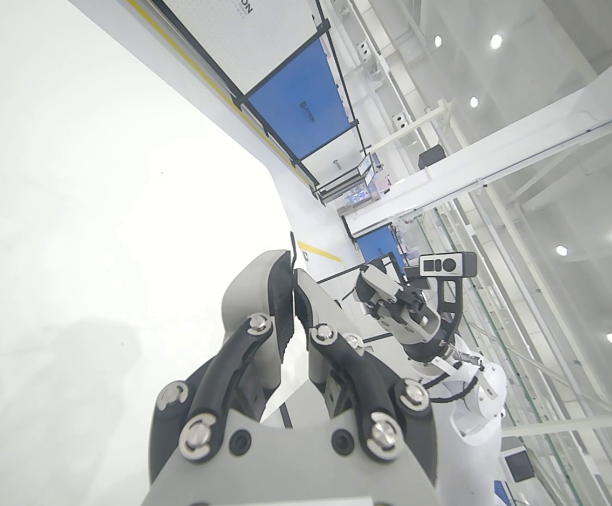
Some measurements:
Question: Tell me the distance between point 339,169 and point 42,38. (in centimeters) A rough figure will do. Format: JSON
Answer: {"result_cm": 339}

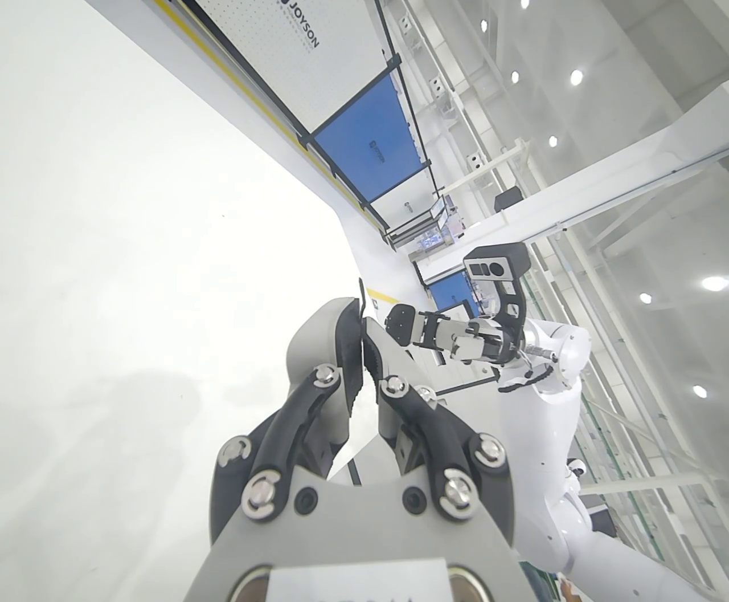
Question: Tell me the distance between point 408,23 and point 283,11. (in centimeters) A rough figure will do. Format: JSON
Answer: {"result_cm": 331}

